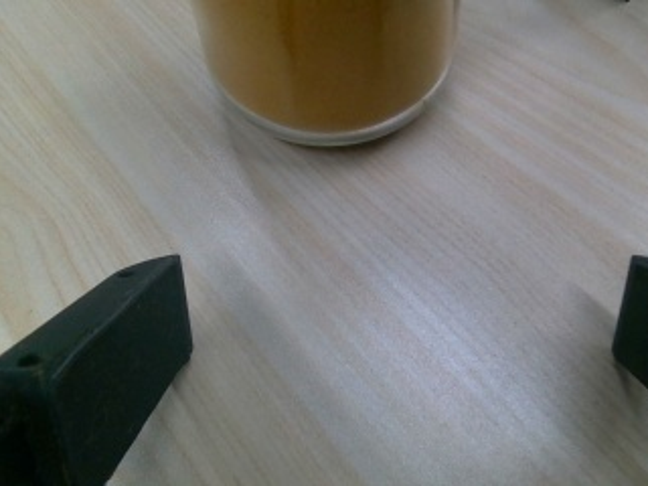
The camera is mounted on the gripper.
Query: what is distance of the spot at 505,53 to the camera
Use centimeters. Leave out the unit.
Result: 18
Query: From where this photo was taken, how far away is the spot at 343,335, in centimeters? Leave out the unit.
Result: 13
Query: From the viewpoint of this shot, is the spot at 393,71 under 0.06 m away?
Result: nope
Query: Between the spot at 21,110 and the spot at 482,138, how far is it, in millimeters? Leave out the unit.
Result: 179
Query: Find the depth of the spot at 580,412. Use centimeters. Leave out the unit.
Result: 12
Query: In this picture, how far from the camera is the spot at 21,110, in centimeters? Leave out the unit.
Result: 18
